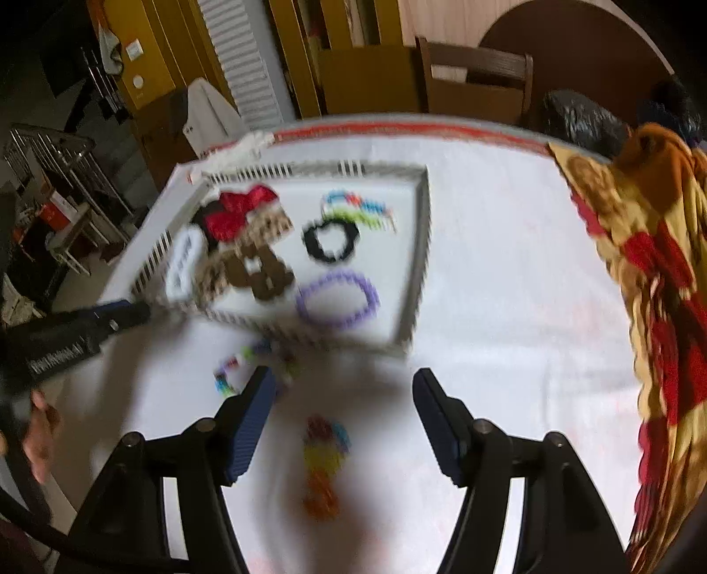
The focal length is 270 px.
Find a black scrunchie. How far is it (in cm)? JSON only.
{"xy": [349, 228], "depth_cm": 27.9}
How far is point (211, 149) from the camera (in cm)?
52.6
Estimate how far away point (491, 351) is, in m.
0.201
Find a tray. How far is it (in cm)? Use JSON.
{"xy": [362, 300], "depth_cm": 24.4}
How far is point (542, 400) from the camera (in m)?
0.169
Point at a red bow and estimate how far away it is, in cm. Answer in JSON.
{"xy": [226, 224], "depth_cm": 30.1}
